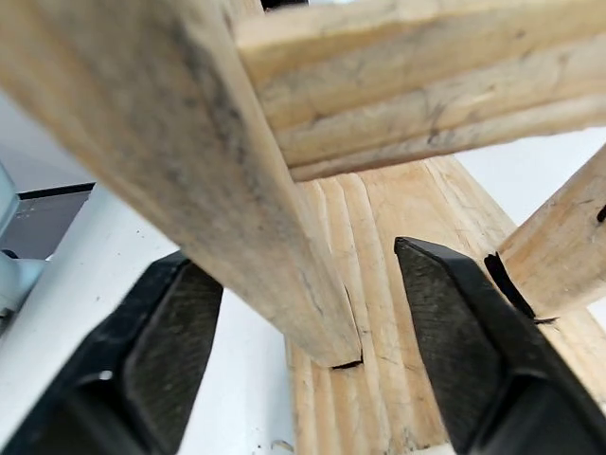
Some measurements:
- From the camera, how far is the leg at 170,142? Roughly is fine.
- 2 in.
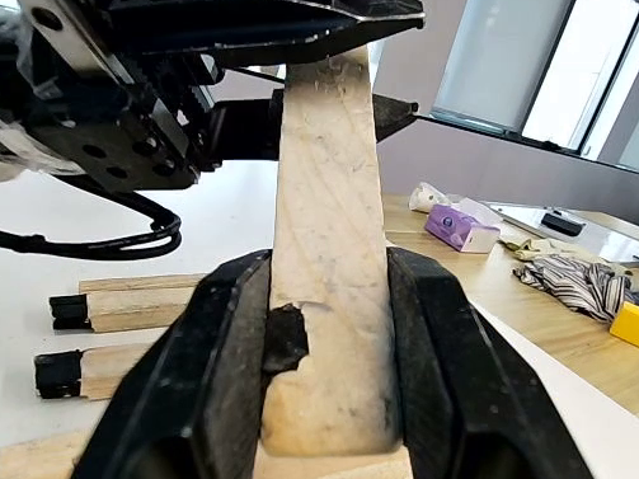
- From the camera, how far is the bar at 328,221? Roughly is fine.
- 4 in.
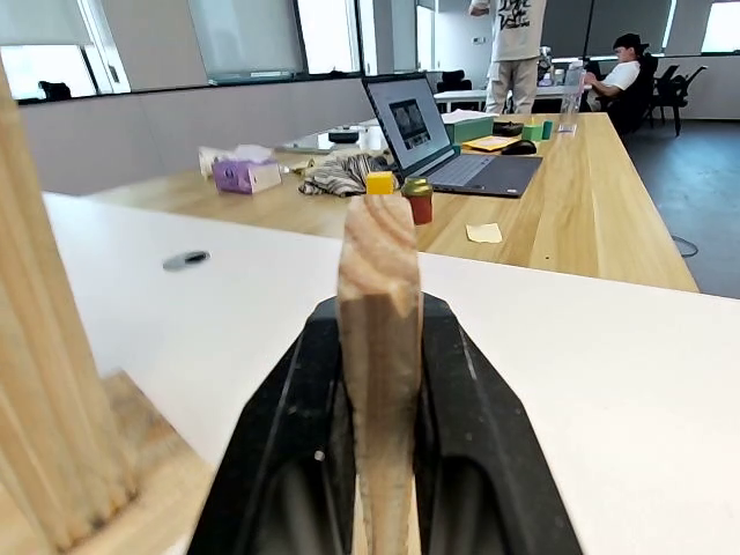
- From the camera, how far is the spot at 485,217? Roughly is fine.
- 23 in.
